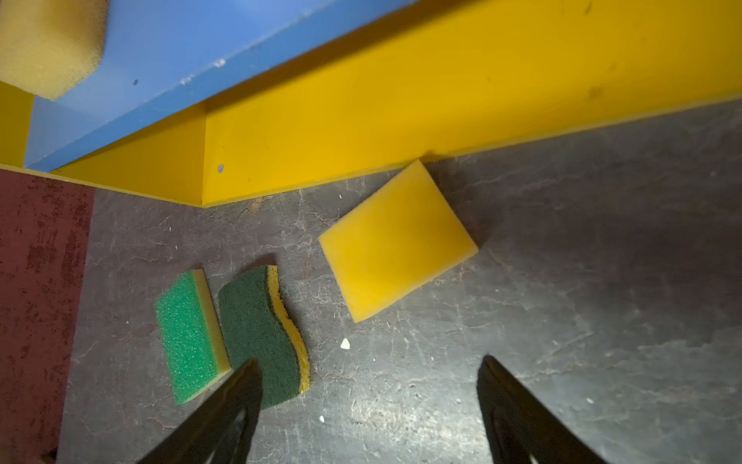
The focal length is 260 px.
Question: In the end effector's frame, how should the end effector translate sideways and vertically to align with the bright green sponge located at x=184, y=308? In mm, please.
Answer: left 202 millimetres and down 114 millimetres

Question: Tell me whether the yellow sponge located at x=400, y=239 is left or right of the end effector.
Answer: right

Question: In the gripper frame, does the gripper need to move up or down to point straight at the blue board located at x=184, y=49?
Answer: up

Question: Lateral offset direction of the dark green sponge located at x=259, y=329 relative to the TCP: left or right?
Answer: left

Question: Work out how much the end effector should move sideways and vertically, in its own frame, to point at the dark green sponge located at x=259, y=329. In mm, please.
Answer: left 96 millimetres and down 91 millimetres

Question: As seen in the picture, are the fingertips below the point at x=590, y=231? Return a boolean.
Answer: true

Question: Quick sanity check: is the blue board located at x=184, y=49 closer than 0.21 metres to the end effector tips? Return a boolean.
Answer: true

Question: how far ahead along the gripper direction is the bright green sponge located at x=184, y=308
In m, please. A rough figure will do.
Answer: 0.15 metres

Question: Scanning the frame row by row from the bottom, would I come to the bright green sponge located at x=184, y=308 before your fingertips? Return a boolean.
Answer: false

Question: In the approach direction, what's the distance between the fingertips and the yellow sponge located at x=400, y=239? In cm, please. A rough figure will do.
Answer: 10 centimetres

